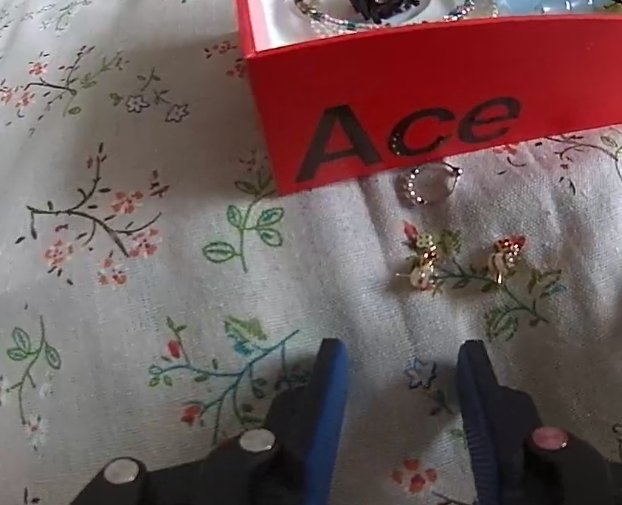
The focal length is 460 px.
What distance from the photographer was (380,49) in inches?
3.80

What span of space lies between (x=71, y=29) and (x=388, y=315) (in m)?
0.217

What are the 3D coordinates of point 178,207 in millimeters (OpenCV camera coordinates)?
(-44, -14, 144)

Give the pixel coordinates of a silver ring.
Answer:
(429, 183)

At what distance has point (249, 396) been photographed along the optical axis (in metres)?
0.120

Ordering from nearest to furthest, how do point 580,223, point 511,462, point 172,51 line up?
point 511,462
point 580,223
point 172,51

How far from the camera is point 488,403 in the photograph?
0.280ft

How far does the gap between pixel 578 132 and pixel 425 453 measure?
0.416 feet

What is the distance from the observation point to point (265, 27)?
121 mm

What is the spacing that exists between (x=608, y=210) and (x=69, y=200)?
184 millimetres

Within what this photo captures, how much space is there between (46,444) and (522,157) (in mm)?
183

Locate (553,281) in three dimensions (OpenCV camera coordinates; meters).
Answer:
(0.071, 0.009, 0.120)

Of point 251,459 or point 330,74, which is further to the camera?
point 330,74

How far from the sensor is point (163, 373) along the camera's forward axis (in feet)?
0.405

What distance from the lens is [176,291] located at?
0.133 m

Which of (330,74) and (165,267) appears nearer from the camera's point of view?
(330,74)

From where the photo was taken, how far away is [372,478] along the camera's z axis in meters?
0.107

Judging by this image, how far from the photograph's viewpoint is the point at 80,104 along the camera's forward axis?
167 millimetres
